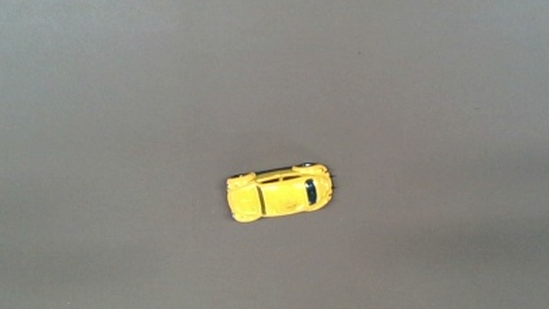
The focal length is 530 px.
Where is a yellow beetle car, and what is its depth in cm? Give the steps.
Pixel: (302, 189)
Opposite edges: (227, 201), (331, 182)
Apparent size = sqrt((331 - 227)^2 + (201 - 182)^2) = 106 px
Actual size ≈ 10.4 cm
Depth = focal length * actual size / apparent size = 530 * 10.4 / 106 = 52.0 cm
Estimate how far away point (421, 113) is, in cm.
51.9
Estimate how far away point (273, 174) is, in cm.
51.8
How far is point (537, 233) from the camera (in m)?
0.54
